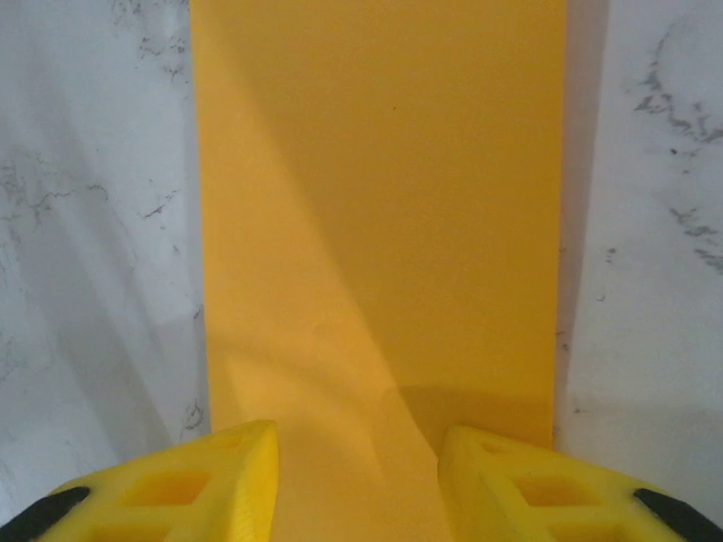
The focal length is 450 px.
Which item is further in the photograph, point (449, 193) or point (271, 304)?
point (271, 304)

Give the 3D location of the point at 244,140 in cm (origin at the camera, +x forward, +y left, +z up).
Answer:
(11.9, 3.1, 3.6)

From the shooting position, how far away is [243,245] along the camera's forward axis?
0.123 m

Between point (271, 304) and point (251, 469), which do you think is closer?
point (251, 469)

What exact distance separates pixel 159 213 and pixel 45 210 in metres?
0.098

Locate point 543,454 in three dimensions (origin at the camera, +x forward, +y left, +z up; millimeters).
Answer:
(74, -31, -30)

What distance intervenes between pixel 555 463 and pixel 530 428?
11 mm

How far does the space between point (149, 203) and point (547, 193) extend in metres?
0.131

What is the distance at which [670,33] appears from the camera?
66 millimetres

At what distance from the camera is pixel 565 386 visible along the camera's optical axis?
0.079 m

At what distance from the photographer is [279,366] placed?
11.9 centimetres

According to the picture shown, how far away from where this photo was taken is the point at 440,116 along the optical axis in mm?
87

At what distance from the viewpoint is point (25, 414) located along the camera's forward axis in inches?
9.77

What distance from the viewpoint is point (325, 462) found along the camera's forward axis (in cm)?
11.3

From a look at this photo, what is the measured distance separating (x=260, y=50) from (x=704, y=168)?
10.0cm

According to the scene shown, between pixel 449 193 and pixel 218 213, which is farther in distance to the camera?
pixel 218 213

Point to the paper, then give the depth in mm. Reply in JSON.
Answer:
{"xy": [379, 203], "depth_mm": 97}

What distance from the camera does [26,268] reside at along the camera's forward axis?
22.7cm
